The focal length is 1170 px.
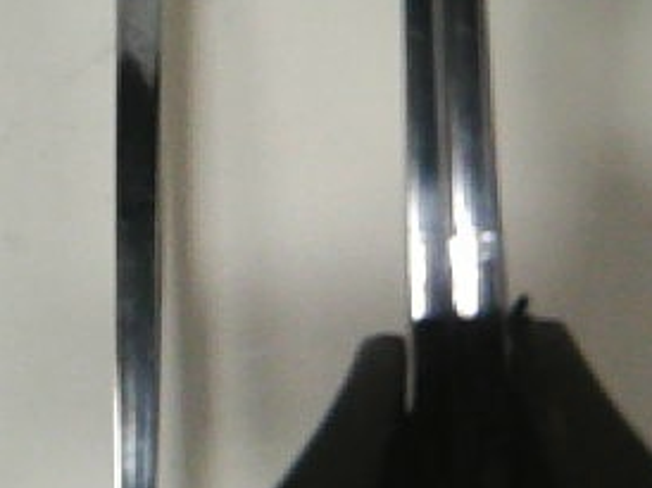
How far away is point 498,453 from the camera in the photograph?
0.100m

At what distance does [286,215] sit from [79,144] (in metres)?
0.034

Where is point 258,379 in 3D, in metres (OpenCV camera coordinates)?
(-0.009, 0.019, 0.172)

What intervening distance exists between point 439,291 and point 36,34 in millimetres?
91

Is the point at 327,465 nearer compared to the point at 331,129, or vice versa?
the point at 327,465

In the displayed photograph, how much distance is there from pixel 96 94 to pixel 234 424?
0.052 meters

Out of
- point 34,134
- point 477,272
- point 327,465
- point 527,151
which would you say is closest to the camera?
point 327,465

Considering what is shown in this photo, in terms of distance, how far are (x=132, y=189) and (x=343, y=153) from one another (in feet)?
0.103

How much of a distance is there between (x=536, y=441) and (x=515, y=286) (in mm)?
71

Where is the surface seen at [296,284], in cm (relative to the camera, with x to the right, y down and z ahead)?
(-0.4, 0.6, 17.0)

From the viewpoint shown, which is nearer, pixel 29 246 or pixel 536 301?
pixel 536 301

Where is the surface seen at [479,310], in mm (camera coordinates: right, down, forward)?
(15, 6, 115)

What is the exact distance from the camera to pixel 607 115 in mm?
157

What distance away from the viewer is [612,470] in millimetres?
86

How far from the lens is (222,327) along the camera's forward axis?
174 mm

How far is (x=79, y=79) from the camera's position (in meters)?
0.178

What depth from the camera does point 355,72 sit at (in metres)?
0.167

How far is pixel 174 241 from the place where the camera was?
0.175 m

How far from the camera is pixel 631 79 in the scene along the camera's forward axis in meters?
0.156

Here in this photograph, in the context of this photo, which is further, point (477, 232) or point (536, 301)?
point (536, 301)

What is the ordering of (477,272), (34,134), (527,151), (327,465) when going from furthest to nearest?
(34,134)
(527,151)
(477,272)
(327,465)

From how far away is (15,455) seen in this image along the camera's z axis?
18.3 cm
